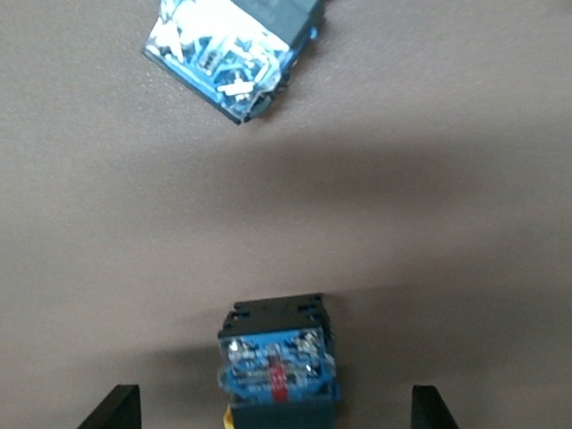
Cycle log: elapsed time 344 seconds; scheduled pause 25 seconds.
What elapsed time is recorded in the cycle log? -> The recorded elapsed time is 344 seconds.
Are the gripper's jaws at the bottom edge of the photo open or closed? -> Open
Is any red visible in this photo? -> Yes, a small patch
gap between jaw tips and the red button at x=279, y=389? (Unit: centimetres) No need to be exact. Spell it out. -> Two centimetres.
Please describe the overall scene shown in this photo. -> Two small components with dark bodies and transparent blue casings rest on a plain brownish-grey surface. One is cut off by the top edge, while the other, which has a red part, lies near the bottom centre between two dark gripper fingers. Soft shadows fall across the surface.
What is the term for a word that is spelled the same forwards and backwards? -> Such a word is called a palindrome.
